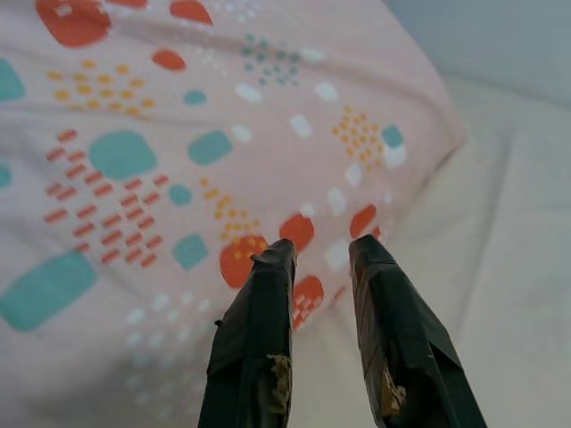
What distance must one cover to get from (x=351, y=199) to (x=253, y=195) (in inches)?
3.78

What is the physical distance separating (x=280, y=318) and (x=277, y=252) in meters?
0.027

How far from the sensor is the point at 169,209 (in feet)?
0.603

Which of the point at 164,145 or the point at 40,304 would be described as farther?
the point at 164,145

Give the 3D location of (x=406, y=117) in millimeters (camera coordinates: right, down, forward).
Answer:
(119, -90, 354)

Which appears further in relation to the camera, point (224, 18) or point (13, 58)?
point (224, 18)

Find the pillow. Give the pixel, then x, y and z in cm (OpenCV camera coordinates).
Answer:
(134, 134), at (-8.1, -4.0, 19.4)

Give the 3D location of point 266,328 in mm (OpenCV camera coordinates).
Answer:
(-4, 23, 68)

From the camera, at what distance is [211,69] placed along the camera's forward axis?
0.244 metres

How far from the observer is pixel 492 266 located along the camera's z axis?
342 mm

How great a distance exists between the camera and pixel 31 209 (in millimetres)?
161

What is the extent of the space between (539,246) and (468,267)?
0.293 feet

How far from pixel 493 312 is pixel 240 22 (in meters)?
0.314

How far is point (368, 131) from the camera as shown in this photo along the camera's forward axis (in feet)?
1.020

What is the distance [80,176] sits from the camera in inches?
6.81

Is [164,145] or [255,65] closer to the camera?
[164,145]

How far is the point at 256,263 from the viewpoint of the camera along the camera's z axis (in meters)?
0.090

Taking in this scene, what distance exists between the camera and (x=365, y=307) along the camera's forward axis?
84 millimetres
